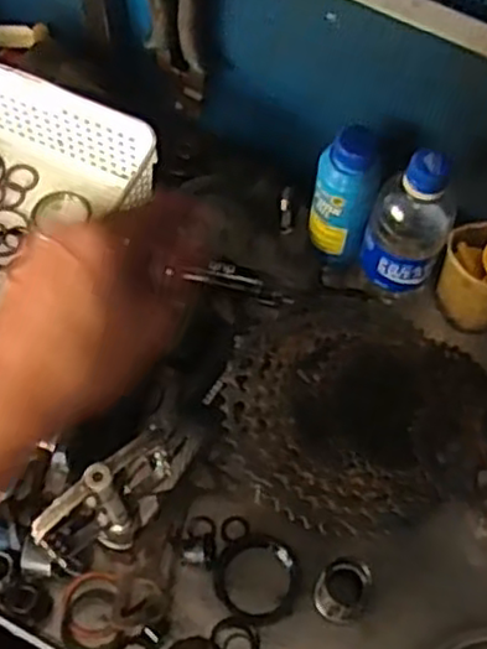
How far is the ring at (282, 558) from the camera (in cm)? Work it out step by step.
Endpoints: (257, 533), (257, 625)
True span ≈ 6.6 cm
Span in pixels = 625 − 533 = 92 px
Focal length ≈ 800 px
Distance = focal length × true span ÷ span in pixels = 800 × 6.6 ÷ 92 = 57.4 cm
